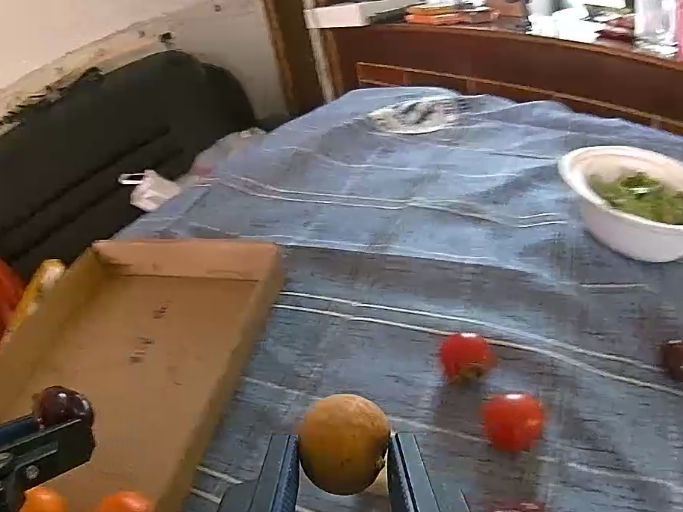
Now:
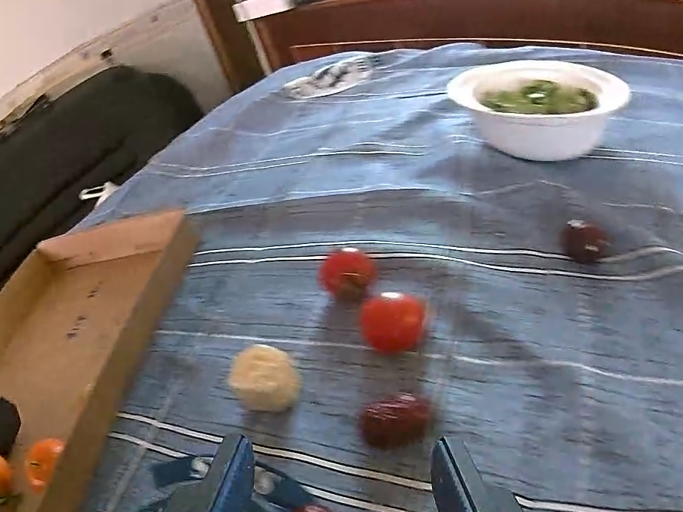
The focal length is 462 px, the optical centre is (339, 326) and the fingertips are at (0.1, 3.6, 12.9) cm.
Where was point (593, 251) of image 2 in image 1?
out of view
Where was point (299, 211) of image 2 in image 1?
[397, 268]
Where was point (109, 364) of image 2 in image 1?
[204, 415]
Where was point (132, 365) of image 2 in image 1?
[218, 415]
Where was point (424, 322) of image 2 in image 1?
[541, 424]
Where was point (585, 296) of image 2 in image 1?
[675, 414]
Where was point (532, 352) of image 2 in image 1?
[632, 467]
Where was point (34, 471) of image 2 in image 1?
out of view
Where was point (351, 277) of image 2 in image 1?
[477, 367]
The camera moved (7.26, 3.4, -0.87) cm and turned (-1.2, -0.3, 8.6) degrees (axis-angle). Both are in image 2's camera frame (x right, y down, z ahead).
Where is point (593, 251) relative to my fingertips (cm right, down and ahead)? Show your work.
Same point in image 1: out of view, so can't triangulate
Depth by eye ≈ 23.5 cm
Right of the camera ≈ 14.6 cm
Down from the camera ≈ -4.3 cm
Offset = (right, down, depth) - fingertips = (14.6, -4.3, 23.5) - (0.1, 3.6, 12.9) = (14.5, -7.9, 10.6) cm
Between the fingers? no
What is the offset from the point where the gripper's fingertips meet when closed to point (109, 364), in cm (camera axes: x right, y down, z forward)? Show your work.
Same point in image 1: (204, 415)
Lens distortion: too large to triangulate
Depth by eye ≈ 25.6 cm
Right of the camera ≈ -14.0 cm
Down from the camera ≈ 2.3 cm
Offset = (right, down, depth) - fingertips = (-14.0, 2.3, 25.6) - (0.1, 3.6, 12.9) = (-14.1, -1.3, 12.7) cm
Between the fingers? no
